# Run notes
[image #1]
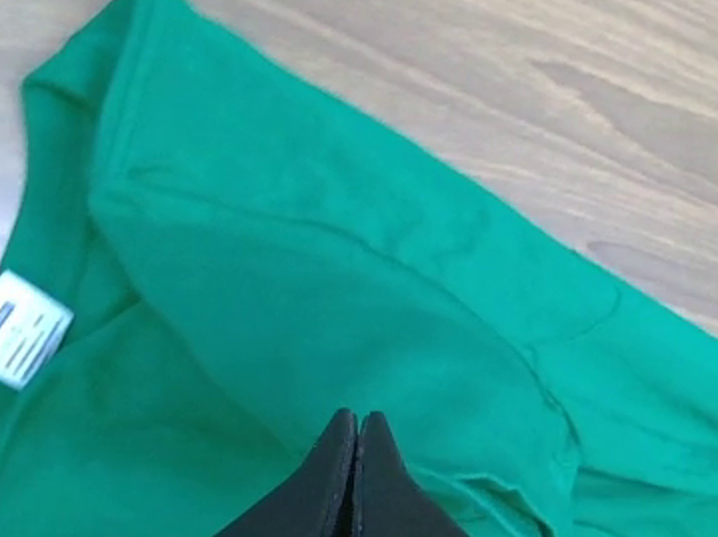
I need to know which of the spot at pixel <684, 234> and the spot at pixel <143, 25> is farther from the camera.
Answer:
The spot at pixel <684, 234>
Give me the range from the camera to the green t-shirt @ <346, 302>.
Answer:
31.0 cm
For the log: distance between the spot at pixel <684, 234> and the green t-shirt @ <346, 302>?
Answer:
18.8 cm
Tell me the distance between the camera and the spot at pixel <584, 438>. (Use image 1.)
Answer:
34.4 cm
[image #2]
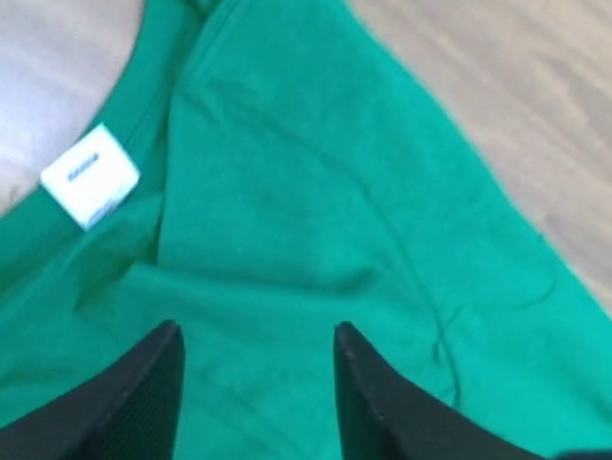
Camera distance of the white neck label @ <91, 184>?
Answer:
25.9 cm
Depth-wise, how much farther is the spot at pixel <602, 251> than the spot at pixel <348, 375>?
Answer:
26.8 cm
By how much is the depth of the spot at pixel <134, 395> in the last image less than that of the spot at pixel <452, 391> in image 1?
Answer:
21.7 cm
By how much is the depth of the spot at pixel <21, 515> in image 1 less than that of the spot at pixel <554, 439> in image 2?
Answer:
10.5 cm
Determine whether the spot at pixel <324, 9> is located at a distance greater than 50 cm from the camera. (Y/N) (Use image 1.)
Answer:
N
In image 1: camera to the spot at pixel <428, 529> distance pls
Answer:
8.6 cm
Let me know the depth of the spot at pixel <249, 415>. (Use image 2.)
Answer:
29.7 cm
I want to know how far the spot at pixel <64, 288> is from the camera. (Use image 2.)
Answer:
25.7 cm
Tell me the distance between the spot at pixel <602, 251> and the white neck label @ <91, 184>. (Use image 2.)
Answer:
28.7 cm
